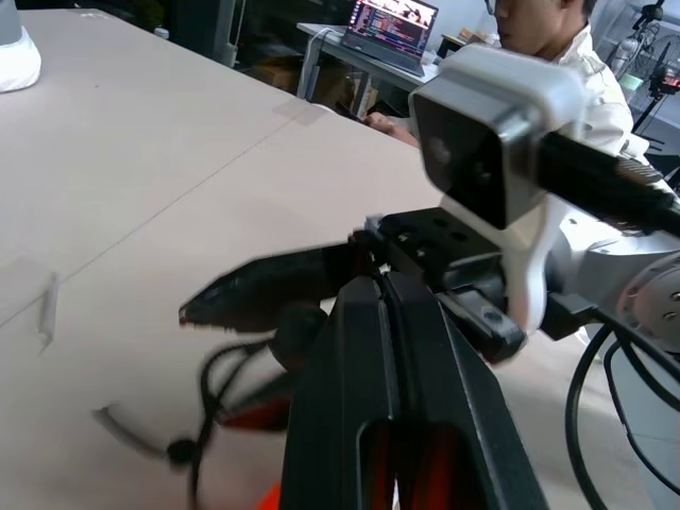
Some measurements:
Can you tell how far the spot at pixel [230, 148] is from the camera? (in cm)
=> Approximately 44.9 centimeters.
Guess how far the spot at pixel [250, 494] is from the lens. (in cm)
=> About 18.7 centimeters.
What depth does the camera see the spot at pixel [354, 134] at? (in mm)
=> About 614 millimeters.
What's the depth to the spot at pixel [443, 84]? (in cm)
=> Close to 12.4 centimeters.
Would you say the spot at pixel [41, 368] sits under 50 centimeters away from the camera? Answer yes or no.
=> yes
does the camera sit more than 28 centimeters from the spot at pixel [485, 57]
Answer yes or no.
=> no
